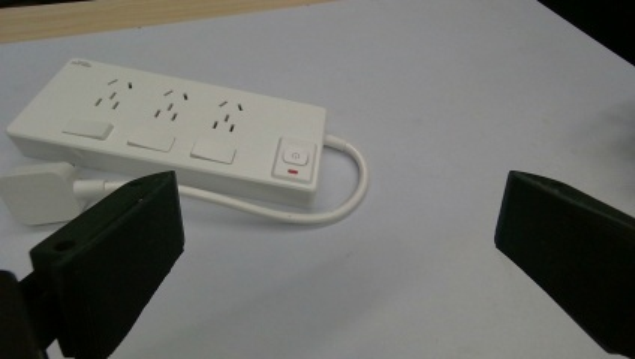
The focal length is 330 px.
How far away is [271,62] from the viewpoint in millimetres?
332

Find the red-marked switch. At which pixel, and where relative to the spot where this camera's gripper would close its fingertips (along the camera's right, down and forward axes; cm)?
[292, 162], offset (-2.7, -2.0, 11.8)

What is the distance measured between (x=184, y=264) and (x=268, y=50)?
0.237 meters

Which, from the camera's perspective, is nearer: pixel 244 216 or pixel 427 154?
pixel 244 216

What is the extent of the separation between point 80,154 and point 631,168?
1.644ft

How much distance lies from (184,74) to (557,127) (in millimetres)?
391

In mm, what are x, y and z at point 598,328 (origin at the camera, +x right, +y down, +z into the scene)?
(60, 32, 69)

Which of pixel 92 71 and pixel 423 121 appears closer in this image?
pixel 92 71

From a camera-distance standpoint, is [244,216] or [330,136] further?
[330,136]

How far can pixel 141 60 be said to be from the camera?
0.998ft

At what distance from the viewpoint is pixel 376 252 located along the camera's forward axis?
23.2 cm

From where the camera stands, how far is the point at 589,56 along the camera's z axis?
458 millimetres

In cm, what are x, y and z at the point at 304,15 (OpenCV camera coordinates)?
(-1.6, -19.7, 38.9)

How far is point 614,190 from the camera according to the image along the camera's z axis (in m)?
0.311

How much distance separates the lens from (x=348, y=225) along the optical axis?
9.47 inches

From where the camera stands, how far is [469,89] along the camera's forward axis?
1.185 feet

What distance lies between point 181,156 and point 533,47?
478 millimetres

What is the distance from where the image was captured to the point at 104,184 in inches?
8.02

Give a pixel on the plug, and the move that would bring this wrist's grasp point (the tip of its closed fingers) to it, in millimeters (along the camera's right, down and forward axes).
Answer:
(33, 193), offset (-177, 1, 77)
